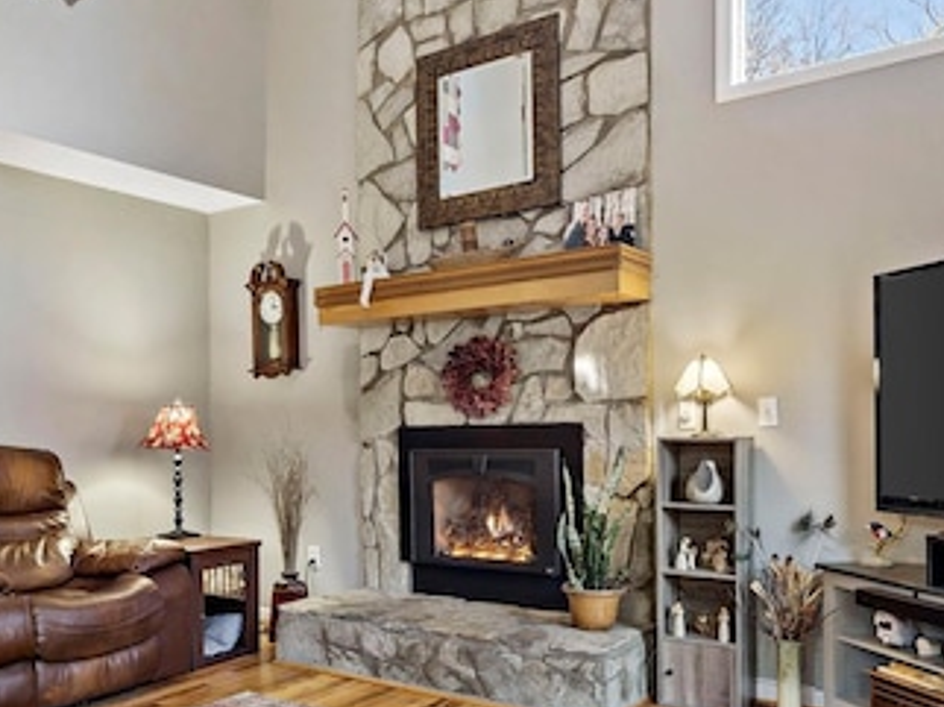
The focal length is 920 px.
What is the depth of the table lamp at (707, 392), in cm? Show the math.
Edge pixels: (702, 353), (704, 433)
Physical span ~ 32.0 cm
Span in the image = sqrt((704 - 702)**2 + (433 - 353)**2) = 80 px
Depth = focal length * physical span / span in the image = 920 * 32.0 / 80 = 368.0 cm
